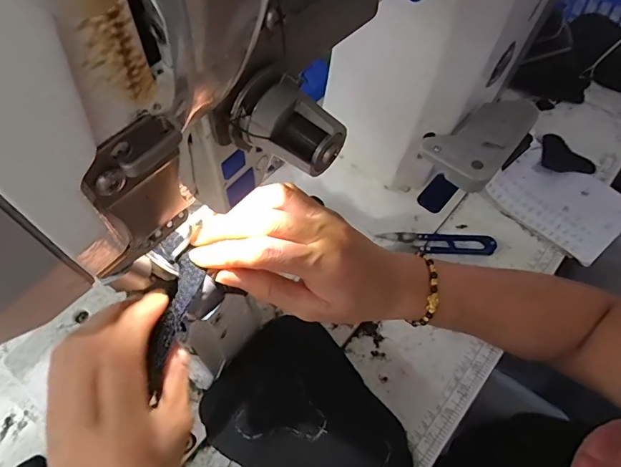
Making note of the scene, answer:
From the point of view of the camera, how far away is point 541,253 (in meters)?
0.442

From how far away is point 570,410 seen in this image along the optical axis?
1.892ft

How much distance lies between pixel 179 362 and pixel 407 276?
15.2 cm

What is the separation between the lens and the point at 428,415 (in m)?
0.376

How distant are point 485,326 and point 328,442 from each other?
0.148 m

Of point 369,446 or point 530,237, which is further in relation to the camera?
point 530,237

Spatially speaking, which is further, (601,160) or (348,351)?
(601,160)

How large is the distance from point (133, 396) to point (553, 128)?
20.56 inches

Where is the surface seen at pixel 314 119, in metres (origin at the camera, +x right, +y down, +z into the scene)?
(0.001, -0.034, 0.131)

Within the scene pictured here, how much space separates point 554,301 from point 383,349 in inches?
5.87

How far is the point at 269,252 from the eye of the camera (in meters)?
0.230

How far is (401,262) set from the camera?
0.981 ft

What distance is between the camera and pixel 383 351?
408 mm

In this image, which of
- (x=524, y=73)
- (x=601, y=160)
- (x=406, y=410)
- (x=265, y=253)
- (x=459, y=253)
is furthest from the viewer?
(x=524, y=73)

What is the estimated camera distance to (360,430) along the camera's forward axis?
32.1cm

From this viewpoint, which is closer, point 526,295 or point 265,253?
point 265,253

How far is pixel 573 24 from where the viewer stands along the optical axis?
1.834 ft

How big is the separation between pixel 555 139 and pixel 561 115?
0.172ft

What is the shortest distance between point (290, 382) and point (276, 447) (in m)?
0.045

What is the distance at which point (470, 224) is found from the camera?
464mm

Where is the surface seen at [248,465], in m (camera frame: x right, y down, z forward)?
(-0.044, 0.164, 0.313)

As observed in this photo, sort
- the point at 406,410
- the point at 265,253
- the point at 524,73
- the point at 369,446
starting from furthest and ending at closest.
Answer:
the point at 524,73 → the point at 406,410 → the point at 369,446 → the point at 265,253

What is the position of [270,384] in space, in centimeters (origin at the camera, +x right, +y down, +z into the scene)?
(-3.0, 11.5, 33.5)
